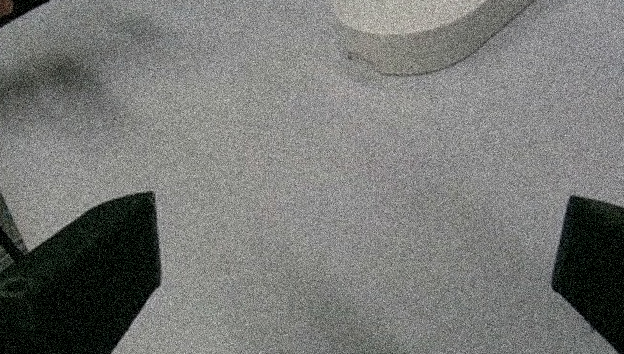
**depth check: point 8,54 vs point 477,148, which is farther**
Point 8,54 lies farther out.

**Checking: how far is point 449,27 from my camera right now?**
Around 22.4 cm.

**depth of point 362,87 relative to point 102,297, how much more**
by 18.0 cm

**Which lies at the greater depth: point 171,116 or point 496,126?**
Point 171,116, I'd say.

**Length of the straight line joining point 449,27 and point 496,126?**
Roughly 6.1 cm.

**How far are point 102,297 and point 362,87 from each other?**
They're about 20.7 cm apart.

